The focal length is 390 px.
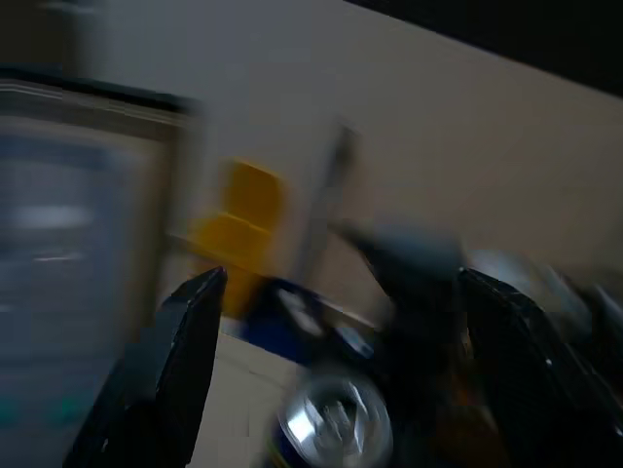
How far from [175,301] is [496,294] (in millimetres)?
73

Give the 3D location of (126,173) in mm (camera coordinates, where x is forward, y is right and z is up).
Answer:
(331, -164, 55)

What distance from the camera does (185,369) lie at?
0.075 metres

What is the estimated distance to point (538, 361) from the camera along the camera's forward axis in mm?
73

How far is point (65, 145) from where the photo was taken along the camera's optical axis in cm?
30.3

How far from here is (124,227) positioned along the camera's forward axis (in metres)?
0.355

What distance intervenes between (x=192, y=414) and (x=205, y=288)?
2.8cm

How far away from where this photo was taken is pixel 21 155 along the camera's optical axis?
29.5cm

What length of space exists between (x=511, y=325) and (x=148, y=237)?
0.356 metres

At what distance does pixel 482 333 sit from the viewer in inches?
3.67

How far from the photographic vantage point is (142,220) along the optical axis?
36.1 cm

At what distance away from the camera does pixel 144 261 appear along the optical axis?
383 millimetres

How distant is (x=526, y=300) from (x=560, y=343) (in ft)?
0.042

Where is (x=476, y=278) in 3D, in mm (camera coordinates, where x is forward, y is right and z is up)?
(100, 41, -11)

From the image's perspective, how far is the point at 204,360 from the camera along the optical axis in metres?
0.089

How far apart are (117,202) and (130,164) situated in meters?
0.038

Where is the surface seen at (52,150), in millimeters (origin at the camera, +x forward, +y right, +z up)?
(301, -209, 68)
